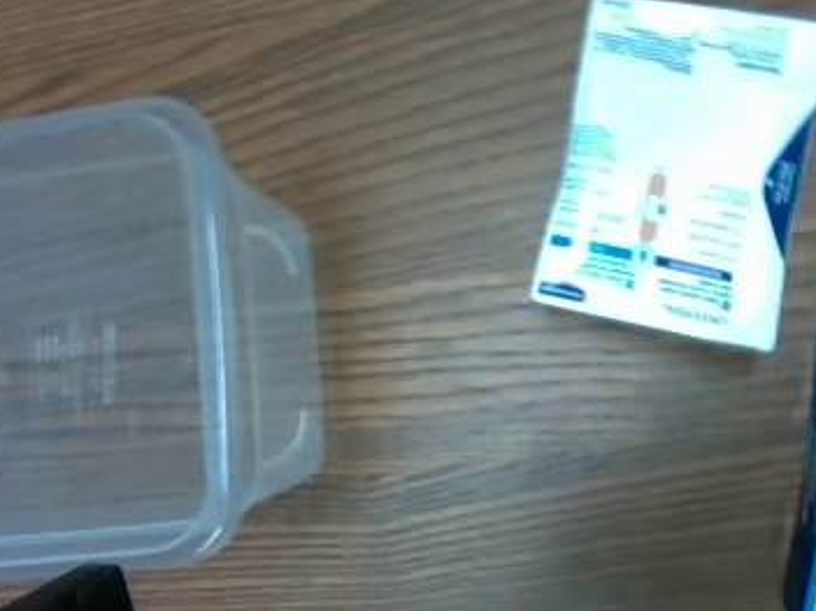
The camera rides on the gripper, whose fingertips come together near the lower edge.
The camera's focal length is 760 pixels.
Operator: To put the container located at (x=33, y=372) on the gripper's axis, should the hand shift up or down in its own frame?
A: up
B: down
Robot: B: down
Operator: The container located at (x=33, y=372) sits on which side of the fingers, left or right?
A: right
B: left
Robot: B: left
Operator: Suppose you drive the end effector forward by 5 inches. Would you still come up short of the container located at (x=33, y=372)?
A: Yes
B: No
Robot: A: Yes
